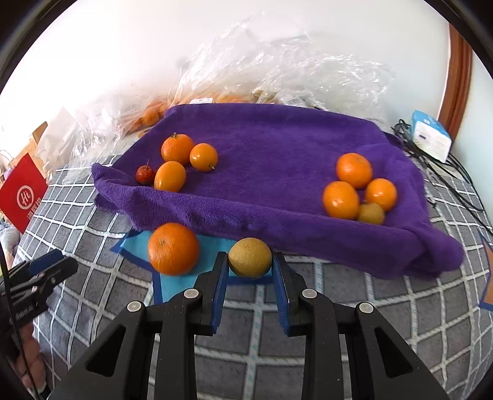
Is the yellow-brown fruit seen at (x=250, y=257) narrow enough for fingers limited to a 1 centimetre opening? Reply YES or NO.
NO
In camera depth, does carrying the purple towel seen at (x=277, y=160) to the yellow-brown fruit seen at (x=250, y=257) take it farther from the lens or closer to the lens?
closer
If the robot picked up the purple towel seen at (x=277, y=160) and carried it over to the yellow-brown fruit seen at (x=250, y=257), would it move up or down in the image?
down
